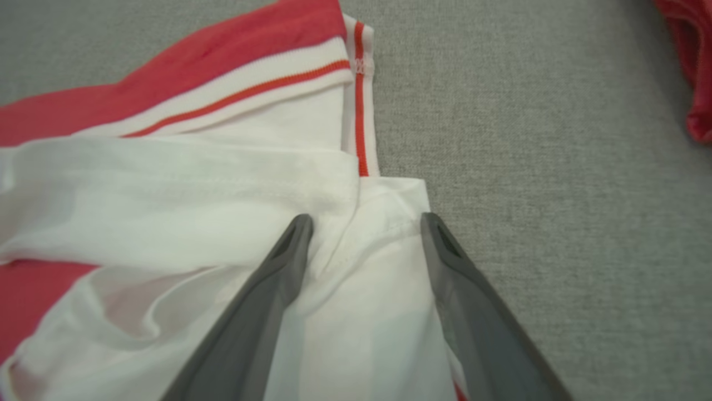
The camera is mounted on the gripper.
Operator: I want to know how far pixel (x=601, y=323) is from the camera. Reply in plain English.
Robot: 8.4 cm.
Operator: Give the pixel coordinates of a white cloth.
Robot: (x=356, y=289)
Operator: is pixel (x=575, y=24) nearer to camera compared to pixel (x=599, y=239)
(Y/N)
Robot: N
